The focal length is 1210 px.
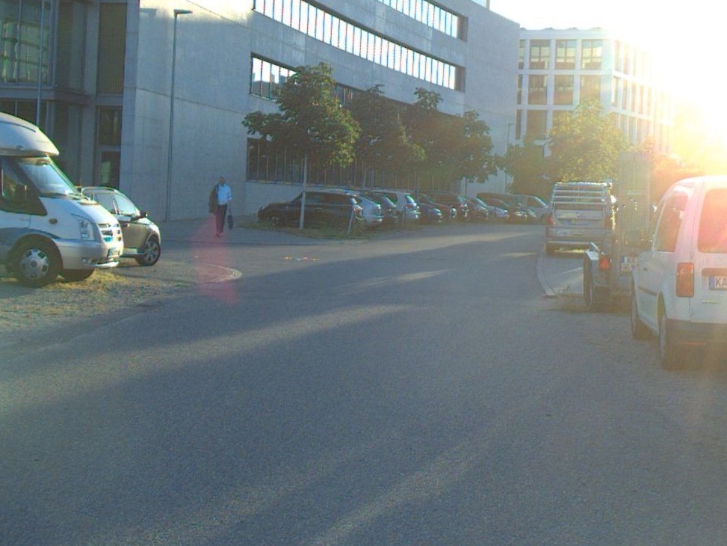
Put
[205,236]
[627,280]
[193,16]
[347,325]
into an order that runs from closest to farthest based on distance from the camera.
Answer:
[347,325] < [627,280] < [205,236] < [193,16]

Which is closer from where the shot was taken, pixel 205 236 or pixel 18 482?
pixel 18 482

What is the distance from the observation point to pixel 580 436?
818 cm

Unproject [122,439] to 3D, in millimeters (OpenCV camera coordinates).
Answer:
(-1555, 1018, 7916)

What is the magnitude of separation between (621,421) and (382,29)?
6337 cm

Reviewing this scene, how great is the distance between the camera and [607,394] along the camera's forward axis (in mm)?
9972

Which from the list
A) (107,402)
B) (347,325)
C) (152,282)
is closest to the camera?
(107,402)

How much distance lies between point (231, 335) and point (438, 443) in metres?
6.52

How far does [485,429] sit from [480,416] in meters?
0.52

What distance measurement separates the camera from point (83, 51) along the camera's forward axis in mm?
42962

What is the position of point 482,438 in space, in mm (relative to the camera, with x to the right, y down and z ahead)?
(787, 1044, 8047)

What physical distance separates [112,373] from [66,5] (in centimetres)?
3479

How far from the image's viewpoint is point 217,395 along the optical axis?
31.7 ft

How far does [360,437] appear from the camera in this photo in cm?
810

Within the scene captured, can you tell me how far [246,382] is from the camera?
10321 millimetres

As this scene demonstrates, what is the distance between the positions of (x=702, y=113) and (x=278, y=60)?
62.6 feet

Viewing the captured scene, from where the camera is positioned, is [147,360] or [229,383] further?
[147,360]

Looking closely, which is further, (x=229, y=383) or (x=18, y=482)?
(x=229, y=383)

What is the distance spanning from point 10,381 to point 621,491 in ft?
18.6

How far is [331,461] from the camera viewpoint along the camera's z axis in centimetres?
731

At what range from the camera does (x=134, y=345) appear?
1280 cm

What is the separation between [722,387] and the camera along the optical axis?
34.6 ft

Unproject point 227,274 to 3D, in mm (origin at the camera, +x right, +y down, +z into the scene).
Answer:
(-2688, 29, 24084)
